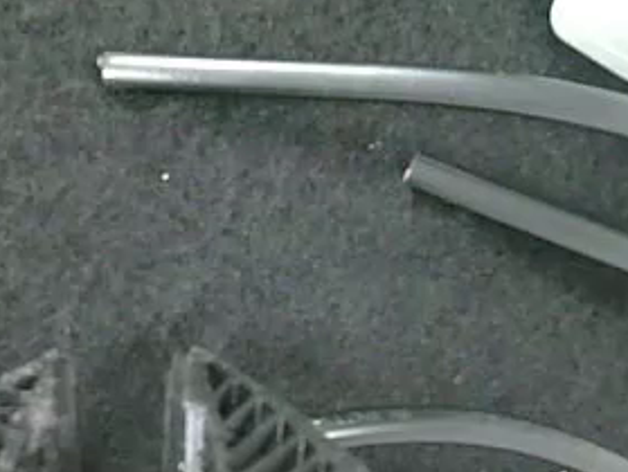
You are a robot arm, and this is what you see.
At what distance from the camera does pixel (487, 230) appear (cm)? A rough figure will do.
Around 17 centimetres.
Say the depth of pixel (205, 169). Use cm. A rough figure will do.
Around 16 centimetres.
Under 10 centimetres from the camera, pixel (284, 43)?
No.
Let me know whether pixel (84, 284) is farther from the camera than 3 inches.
Yes.
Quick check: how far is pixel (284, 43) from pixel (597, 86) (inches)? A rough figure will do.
Around 2 inches.
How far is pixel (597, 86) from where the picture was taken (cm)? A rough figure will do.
Around 17 centimetres.
